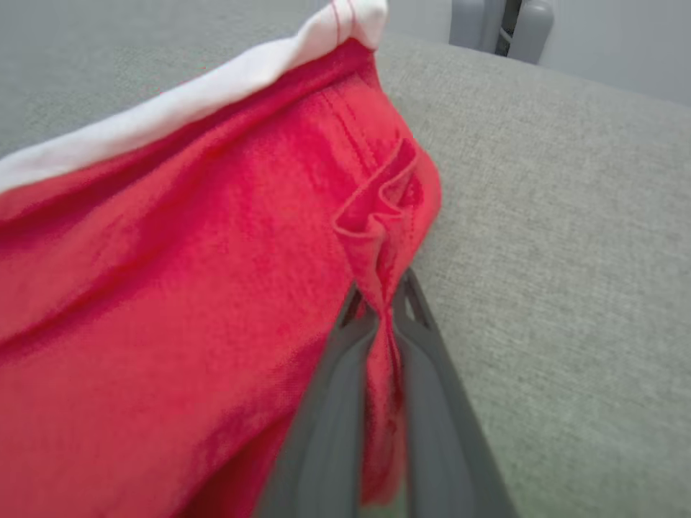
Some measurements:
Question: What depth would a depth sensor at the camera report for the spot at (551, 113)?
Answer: 0.167m

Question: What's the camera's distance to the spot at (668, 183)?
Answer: 0.141m

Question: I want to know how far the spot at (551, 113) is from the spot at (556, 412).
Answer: 0.145m

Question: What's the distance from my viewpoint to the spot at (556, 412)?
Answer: 0.103m

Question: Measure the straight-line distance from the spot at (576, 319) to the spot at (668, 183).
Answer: 0.090m

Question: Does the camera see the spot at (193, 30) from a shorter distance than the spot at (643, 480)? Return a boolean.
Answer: false

